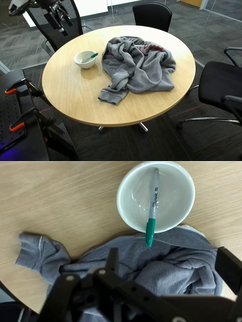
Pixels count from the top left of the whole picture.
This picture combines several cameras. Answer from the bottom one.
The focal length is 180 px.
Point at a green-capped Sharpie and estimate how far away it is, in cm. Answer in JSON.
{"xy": [153, 209], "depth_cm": 32.6}
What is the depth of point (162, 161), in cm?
26.9
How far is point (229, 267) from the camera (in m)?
0.137
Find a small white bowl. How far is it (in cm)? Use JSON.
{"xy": [170, 199], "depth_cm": 35.5}
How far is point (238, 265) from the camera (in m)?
0.126
